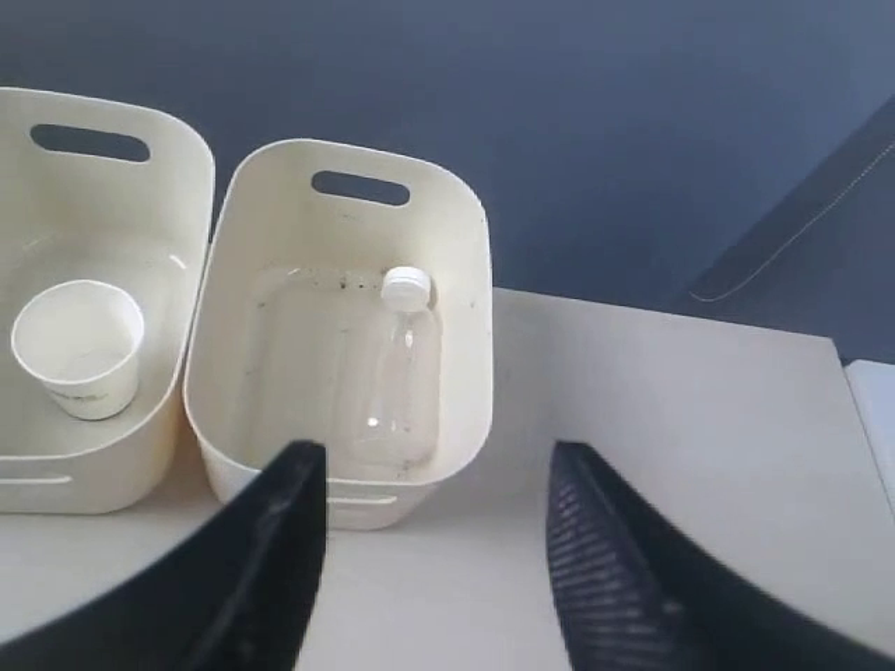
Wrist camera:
With respect to the gripper tips, the lateral displacement of the bottle is 4 cm left.
